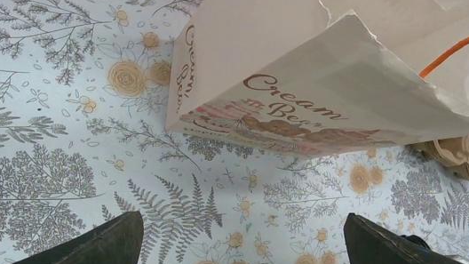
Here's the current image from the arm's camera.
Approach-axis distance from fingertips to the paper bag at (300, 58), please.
Approx. 10.2 cm
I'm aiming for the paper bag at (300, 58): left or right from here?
Right
